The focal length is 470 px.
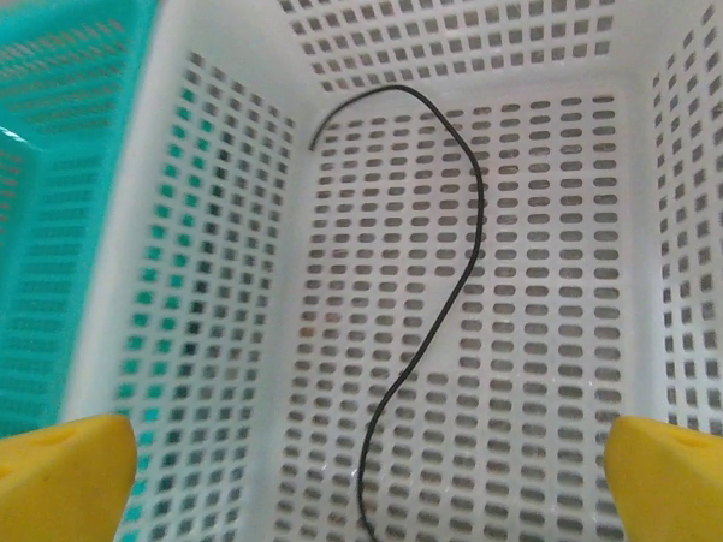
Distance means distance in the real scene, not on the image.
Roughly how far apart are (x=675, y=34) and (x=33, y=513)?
0.870 ft

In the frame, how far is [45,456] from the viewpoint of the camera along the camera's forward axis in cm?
7.5

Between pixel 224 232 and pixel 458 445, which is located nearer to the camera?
pixel 458 445

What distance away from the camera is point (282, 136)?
28.9cm

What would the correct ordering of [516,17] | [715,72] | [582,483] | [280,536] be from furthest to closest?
[280,536], [516,17], [582,483], [715,72]

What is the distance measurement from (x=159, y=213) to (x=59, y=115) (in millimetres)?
228

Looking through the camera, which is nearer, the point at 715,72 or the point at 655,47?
the point at 715,72

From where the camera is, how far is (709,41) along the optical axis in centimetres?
17.6

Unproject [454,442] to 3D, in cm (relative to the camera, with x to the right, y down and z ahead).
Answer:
(4.6, 8.4, 23.1)

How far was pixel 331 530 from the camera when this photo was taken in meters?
0.244

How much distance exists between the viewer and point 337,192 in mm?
289

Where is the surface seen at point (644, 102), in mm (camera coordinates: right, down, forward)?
(141, -84, 228)

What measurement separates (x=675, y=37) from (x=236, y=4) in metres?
0.211

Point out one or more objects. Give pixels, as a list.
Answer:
- single black cable (443, 315)

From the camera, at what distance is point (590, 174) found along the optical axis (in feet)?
0.774

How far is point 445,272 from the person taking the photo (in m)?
0.253

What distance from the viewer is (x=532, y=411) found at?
22.2 centimetres

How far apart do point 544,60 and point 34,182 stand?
1.363ft
